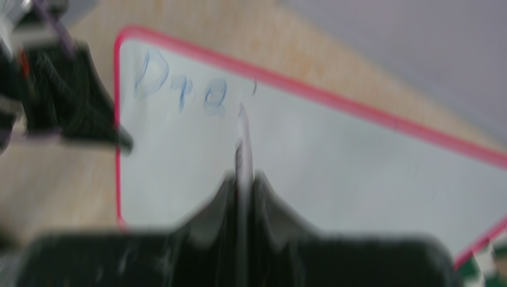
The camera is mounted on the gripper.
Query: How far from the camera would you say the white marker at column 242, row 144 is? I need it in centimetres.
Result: 16.1
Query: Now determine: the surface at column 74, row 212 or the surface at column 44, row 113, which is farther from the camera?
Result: surface at column 74, row 212
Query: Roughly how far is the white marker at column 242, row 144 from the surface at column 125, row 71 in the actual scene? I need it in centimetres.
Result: 17.5
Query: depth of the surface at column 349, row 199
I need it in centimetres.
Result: 27.9
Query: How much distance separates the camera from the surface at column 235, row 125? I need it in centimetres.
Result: 26.6
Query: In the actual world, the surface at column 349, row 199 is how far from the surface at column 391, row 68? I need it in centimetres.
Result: 36.9
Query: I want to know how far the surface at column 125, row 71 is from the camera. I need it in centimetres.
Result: 26.1
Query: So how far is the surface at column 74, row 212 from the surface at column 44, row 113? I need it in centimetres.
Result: 22.3
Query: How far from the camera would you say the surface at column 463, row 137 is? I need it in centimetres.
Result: 47.9
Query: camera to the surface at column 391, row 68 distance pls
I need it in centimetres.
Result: 52.0
